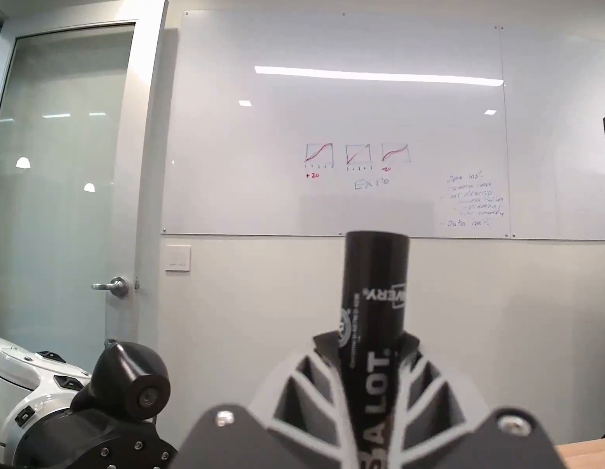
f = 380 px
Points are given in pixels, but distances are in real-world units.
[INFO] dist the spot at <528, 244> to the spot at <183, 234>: 174 centimetres.
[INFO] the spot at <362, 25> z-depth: 197 centimetres.
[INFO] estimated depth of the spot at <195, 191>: 196 centimetres.
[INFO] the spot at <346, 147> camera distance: 191 centimetres.
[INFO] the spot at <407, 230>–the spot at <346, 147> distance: 52 centimetres.
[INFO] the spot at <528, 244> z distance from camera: 177 centimetres.
